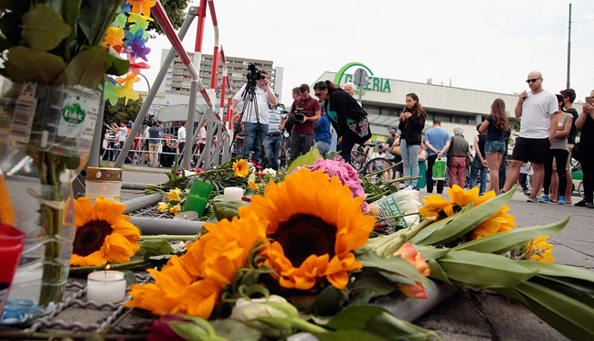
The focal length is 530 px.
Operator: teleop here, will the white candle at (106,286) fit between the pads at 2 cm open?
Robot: Nope.
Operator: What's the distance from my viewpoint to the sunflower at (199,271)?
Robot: I'd say 60.6 cm.
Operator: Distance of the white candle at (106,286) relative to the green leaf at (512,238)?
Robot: Approximately 51.1 cm.
